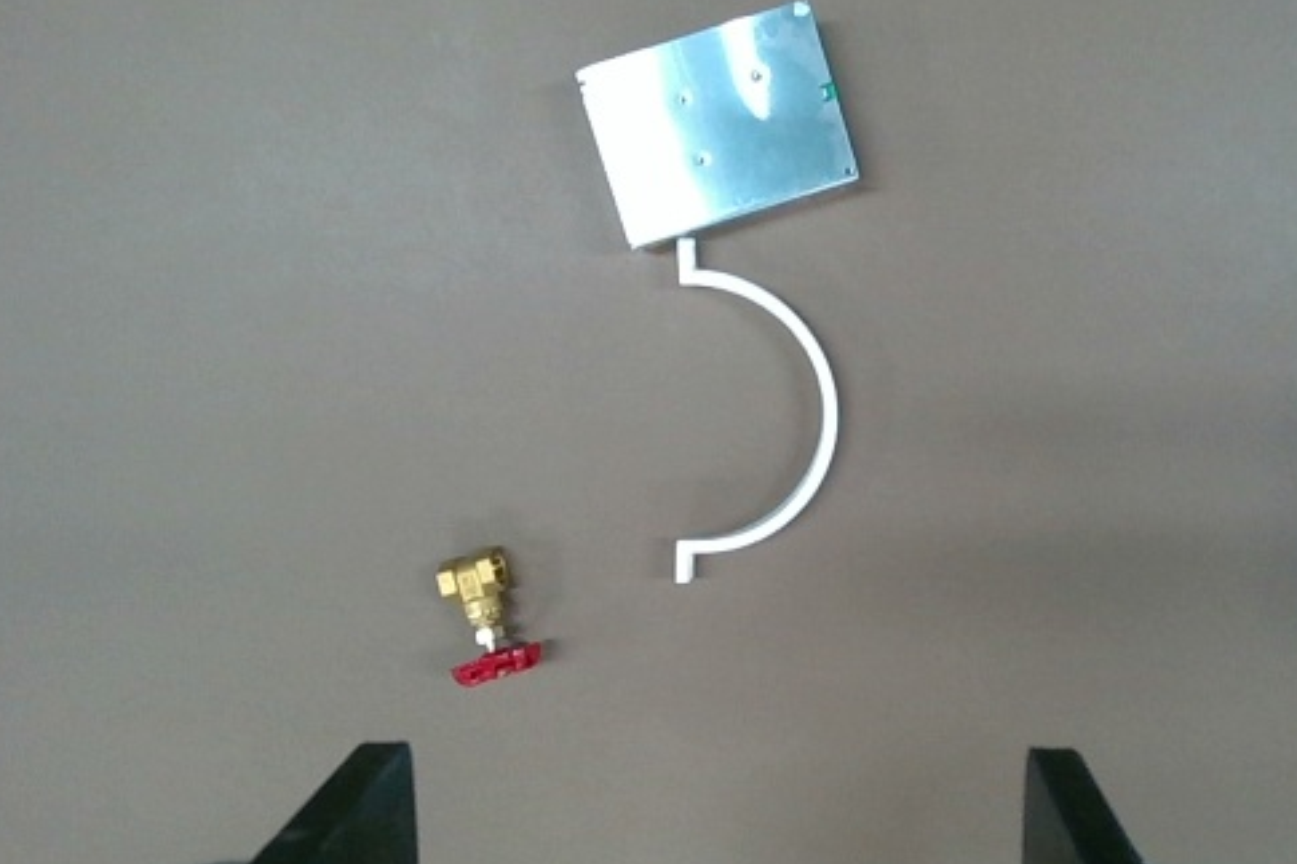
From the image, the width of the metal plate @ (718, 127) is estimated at 129 mm.
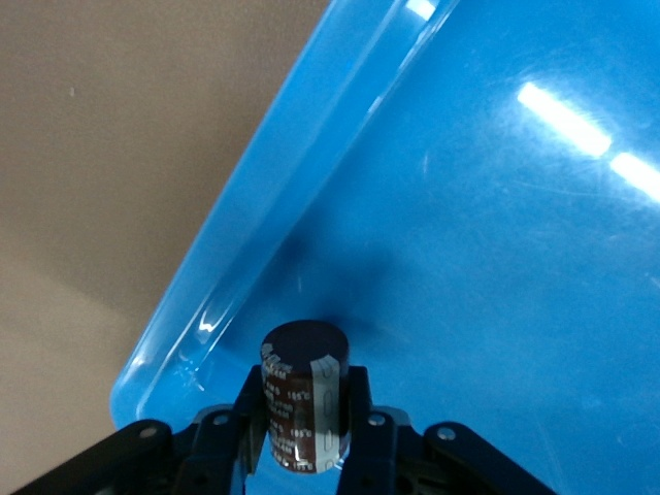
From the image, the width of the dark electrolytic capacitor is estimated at 26 mm.
